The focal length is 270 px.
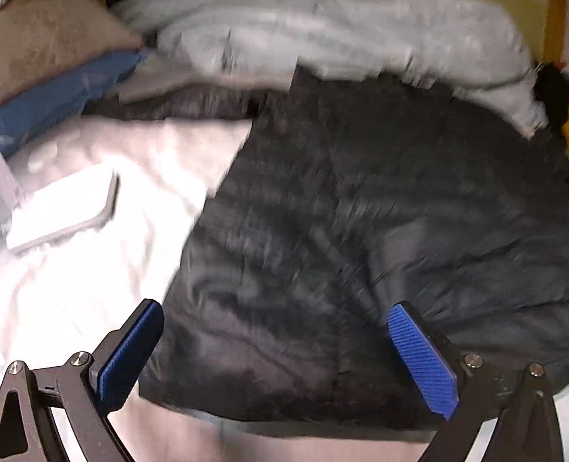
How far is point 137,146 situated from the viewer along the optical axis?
0.27 m

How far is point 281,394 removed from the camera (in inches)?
4.07

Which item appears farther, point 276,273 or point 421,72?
point 421,72

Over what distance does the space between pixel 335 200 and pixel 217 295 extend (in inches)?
4.48

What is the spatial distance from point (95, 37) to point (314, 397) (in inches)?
32.93

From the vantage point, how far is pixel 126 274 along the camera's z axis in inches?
5.93

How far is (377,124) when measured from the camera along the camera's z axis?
0.29 meters

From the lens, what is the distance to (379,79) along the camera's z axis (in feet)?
1.40

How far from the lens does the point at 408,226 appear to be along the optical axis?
0.18 m

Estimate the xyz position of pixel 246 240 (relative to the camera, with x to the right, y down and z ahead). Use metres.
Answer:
(-0.022, 0.005, 0.159)

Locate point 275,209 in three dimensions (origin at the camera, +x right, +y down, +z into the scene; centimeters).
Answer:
(-0.6, -1.5, 18.3)

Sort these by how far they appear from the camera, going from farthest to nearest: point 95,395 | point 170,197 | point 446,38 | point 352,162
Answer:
1. point 446,38
2. point 352,162
3. point 170,197
4. point 95,395

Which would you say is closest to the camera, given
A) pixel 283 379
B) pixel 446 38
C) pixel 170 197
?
pixel 283 379

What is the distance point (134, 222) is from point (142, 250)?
3.2 cm

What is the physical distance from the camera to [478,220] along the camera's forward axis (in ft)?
0.55

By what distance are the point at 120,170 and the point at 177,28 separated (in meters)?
0.56

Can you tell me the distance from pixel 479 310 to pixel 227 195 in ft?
0.61

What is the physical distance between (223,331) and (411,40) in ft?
2.25

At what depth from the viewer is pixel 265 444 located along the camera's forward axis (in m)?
0.09

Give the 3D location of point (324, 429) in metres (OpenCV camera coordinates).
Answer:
(0.019, 0.089, 0.095)

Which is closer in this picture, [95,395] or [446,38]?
[95,395]

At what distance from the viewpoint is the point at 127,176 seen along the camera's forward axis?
0.22m

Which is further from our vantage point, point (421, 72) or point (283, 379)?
point (421, 72)
